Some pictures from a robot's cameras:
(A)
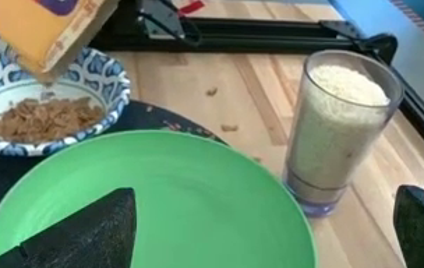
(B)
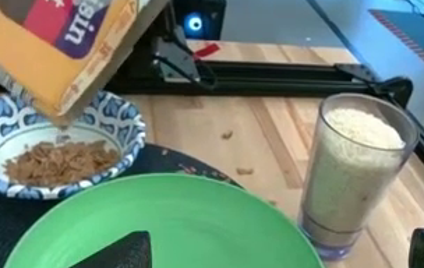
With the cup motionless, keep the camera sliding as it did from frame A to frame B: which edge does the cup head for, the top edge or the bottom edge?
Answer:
the bottom edge
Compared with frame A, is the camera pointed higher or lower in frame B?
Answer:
higher
